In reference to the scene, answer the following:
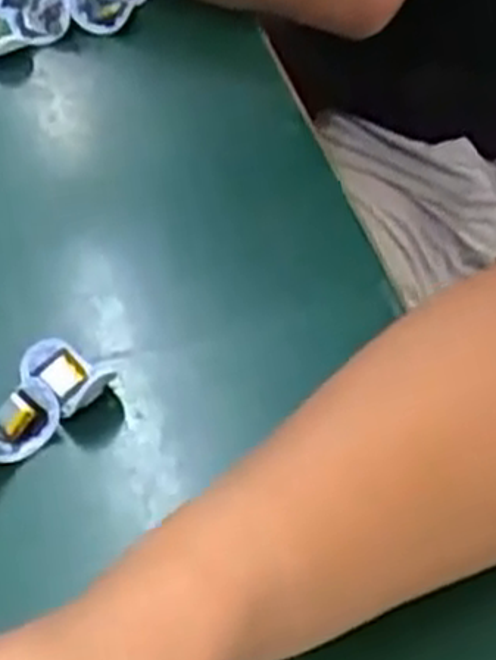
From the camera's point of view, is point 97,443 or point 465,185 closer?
point 97,443

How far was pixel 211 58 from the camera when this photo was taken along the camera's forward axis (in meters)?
0.706

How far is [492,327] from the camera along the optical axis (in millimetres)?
403

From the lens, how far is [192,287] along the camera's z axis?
560mm

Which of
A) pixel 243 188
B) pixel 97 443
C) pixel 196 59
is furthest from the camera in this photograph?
pixel 196 59

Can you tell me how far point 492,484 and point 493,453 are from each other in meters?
0.011

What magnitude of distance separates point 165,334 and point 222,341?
0.096 feet

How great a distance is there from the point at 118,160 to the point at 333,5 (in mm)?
170

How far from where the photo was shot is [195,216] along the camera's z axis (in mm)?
616

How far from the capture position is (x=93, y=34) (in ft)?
2.352

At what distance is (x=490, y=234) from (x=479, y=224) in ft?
0.057

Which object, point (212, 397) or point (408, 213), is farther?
point (408, 213)

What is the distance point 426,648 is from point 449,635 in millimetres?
10

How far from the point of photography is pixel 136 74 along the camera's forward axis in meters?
0.696

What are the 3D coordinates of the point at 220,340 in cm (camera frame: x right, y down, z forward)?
(-1.3, 0.5, 51.7)

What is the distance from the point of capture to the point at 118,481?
0.466m

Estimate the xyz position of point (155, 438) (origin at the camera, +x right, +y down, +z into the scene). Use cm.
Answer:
(-4.1, 4.8, 47.9)

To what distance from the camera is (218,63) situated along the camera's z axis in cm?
70.2

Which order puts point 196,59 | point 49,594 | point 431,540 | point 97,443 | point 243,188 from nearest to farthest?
point 431,540, point 49,594, point 97,443, point 243,188, point 196,59

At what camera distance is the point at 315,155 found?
2.131 ft

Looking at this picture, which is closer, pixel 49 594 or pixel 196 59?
pixel 49 594

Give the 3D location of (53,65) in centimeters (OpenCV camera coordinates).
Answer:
(-12.5, -17.1, 70.1)

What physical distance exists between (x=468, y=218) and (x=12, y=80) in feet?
1.207
